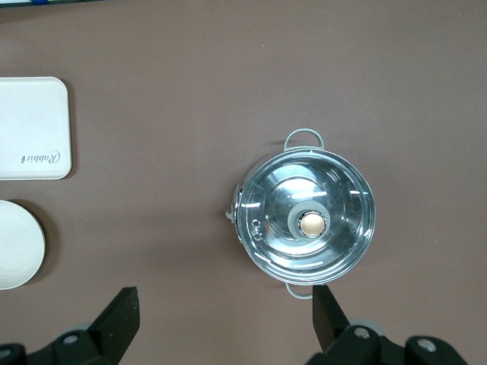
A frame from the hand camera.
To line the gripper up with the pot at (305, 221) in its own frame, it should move 11.0 centimeters to the right and 3.7 centimeters down.
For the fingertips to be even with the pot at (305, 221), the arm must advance 30.6 centimeters.
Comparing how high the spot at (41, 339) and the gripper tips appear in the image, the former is lower.
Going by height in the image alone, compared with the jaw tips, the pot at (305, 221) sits higher.
